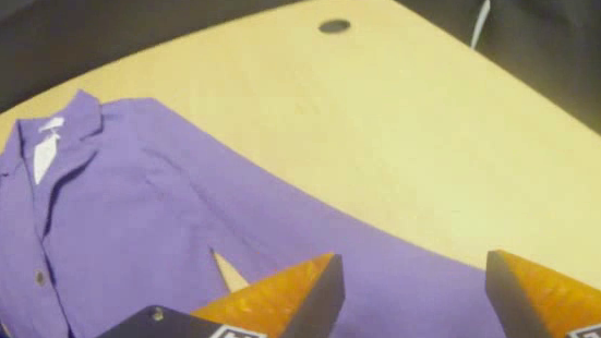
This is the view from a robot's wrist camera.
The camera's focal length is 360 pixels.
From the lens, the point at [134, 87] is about 49.1 cm away.
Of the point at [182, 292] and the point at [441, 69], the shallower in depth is the point at [182, 292].
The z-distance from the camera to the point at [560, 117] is 30.1 cm.
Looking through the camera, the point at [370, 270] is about 25.3 cm away.
